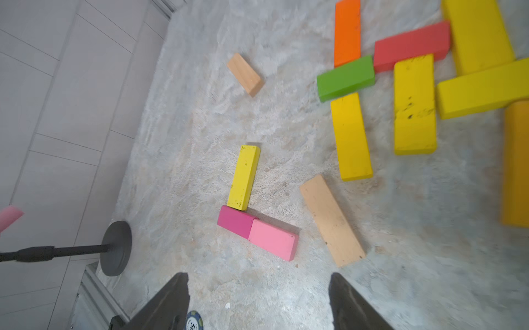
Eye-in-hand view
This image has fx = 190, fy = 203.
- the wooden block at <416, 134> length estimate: 0.09 metres
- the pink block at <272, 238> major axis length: 0.06 metres
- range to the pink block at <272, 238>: 0.23 metres
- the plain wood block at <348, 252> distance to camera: 0.19 metres
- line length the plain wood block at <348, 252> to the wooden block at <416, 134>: 0.12 metres
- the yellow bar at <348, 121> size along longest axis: 0.09 metres
